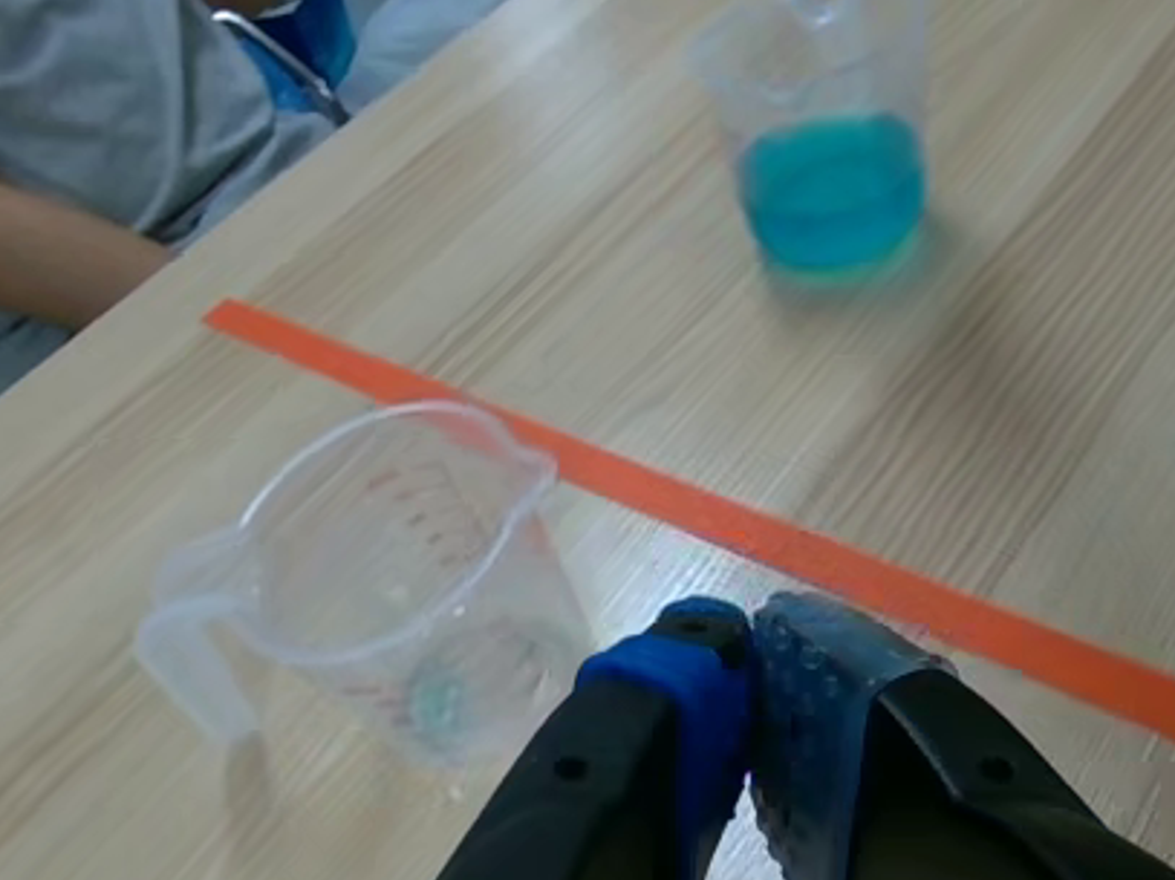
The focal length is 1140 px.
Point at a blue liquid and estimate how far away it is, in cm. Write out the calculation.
Position in the image: (835, 188)
Opposite edges: (745, 206), (923, 181)
Size in the image = sqrt((923 - 745)^2 + (206 - 181)^2) = 180 px
Physical size ≈ 7.2 cm
Depth = focal length * physical size / size in the image = 1140 * 7.2 / 180 = 45.6 cm
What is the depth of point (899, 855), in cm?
9.8
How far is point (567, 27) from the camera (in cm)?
67.5
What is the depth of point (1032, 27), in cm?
56.3
